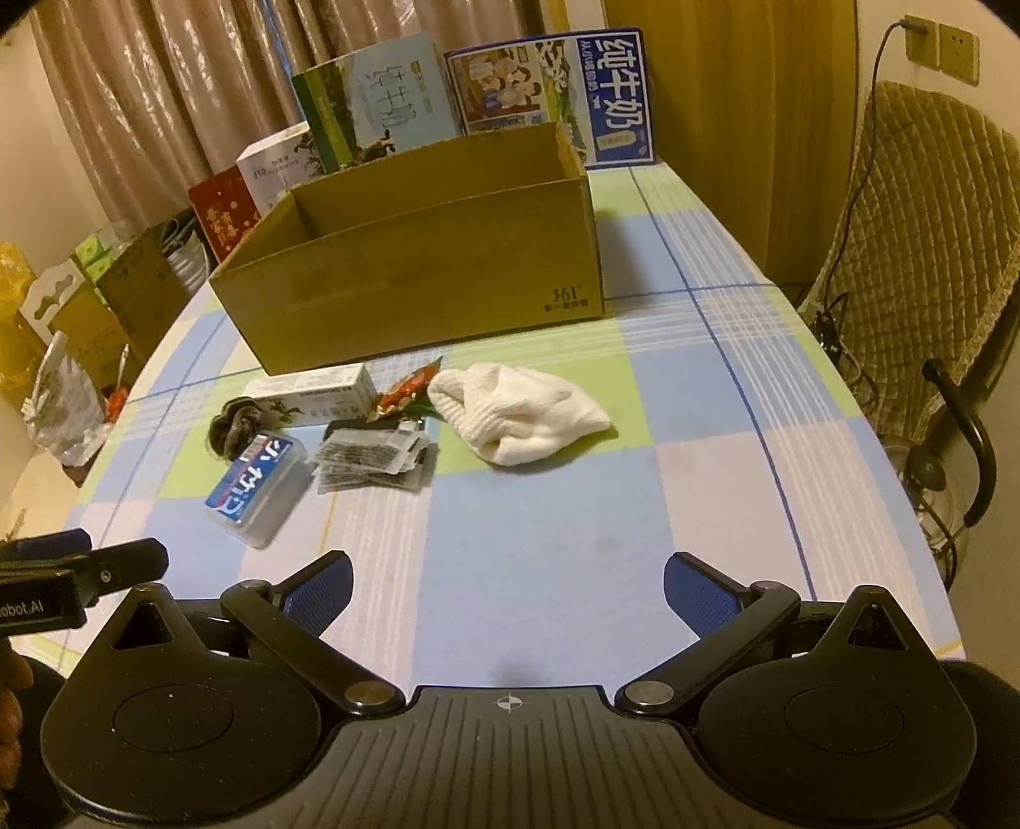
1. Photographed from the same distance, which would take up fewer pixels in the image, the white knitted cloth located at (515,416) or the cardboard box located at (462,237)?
the white knitted cloth
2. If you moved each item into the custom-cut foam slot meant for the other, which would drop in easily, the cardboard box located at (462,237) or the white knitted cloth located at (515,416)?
the white knitted cloth
